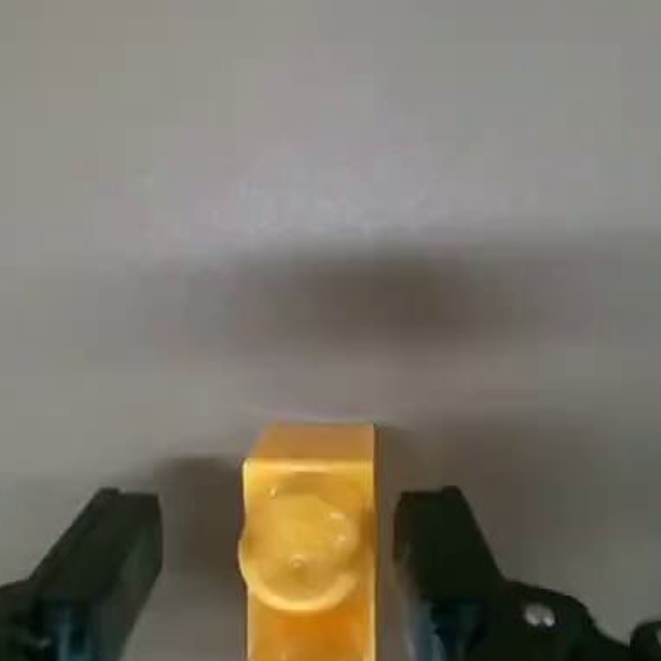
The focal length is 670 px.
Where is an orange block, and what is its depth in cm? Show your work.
Position in the image: (308, 474)
Edge pixels: (240, 564), (374, 564)
Size in pixels = 374 - 240 = 134 px
Physical size ≈ 3.0 cm
Depth = focal length · physical size / size in pixels = 670 · 3.0 / 134 = 15.0 cm
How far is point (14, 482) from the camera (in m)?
0.199
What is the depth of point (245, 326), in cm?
19.1
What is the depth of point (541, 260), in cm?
18.2
